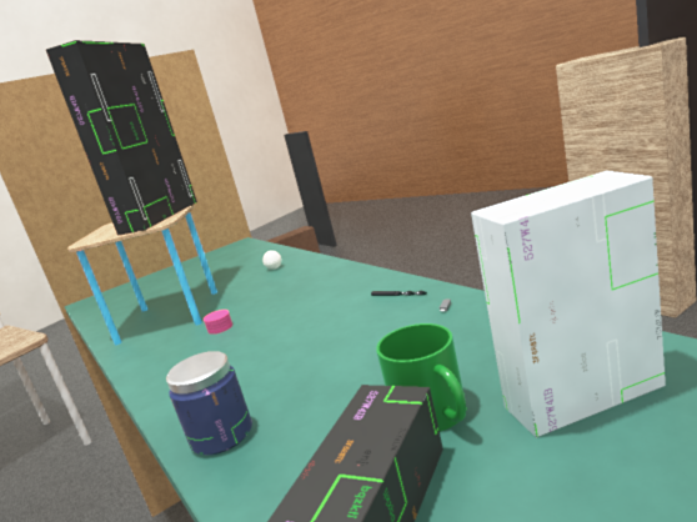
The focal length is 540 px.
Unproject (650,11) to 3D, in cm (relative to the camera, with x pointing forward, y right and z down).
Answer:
(168.0, 95.2, -78.6)

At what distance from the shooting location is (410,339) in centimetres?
60.7

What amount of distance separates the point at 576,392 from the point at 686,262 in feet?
5.59

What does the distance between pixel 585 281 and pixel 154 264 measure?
1.26 metres

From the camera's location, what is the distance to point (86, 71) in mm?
867

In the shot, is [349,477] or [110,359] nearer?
[349,477]

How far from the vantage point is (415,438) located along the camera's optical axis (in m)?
0.47

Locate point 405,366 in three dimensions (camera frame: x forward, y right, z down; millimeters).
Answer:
(533, 57, 105)

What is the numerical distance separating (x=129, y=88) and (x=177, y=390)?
24.56 inches

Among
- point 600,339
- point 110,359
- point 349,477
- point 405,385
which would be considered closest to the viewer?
point 349,477

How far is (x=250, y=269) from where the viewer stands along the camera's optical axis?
4.261 feet

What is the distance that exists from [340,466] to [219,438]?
22.3 cm

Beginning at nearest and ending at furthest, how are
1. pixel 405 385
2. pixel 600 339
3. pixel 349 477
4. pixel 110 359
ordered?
pixel 349 477
pixel 600 339
pixel 405 385
pixel 110 359

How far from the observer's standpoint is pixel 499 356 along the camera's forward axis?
1.767 feet

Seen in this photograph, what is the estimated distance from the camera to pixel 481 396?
23.39 inches

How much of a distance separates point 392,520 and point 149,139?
2.723 ft

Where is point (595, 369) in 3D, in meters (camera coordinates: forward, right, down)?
(0.508, 0.235, 0.103)

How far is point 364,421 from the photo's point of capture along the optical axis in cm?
47.9

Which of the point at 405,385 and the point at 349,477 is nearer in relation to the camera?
the point at 349,477

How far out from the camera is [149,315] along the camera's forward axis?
1.15 m

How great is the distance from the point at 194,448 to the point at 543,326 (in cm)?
40.6

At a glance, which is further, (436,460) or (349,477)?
(436,460)

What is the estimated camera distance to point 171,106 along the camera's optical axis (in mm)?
1465
